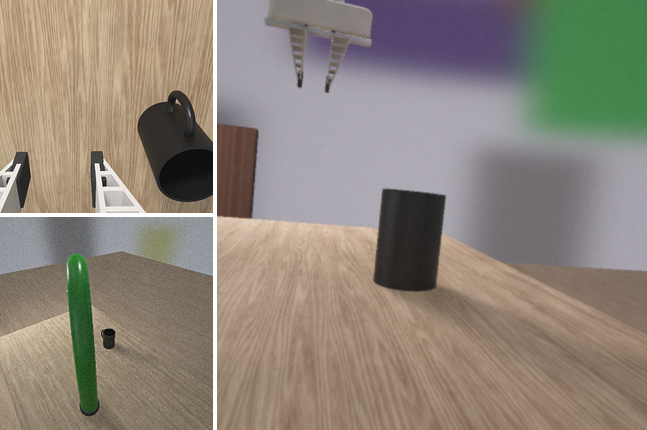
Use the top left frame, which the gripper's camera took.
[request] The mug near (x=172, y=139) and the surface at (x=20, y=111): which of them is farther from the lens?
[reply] The surface at (x=20, y=111).
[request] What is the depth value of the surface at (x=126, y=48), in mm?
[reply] Roughly 328 millimetres.
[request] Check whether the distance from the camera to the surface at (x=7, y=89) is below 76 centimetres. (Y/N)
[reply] Y.
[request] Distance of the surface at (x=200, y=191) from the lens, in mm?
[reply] Roughly 303 millimetres.
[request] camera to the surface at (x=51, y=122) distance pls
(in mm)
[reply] Roughly 365 millimetres.
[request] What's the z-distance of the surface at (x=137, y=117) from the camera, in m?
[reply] Roughly 0.372 metres.
